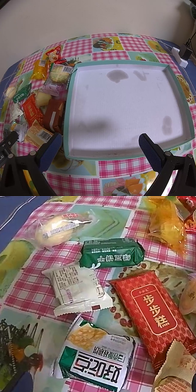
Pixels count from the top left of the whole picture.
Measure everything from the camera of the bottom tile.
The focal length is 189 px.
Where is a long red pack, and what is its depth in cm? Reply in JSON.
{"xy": [155, 316], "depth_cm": 19.8}
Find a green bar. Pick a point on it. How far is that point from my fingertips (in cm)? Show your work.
Where the fingertips would meet: pixel (110, 366), depth ≈ 13.1 cm
Green bar: pixel (112, 253), depth ≈ 21.2 cm
Ahead = object depth - fingertip depth = 21.2 - 13.1 = 8.1 cm
Right of the fingertips ≈ 0.1 cm
Down from the fingertips ≈ -11.0 cm
Straight-line distance = √(ahead² + right² + down²) = √(8.1² + 0.1² + (-11.0)²) = 13.7 cm
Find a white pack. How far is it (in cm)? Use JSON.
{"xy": [76, 288], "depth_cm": 20.5}
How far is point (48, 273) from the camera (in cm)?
22.0
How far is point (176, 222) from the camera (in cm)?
22.2
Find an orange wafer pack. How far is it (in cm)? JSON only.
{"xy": [179, 380], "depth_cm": 14.2}
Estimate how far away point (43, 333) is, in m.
0.203
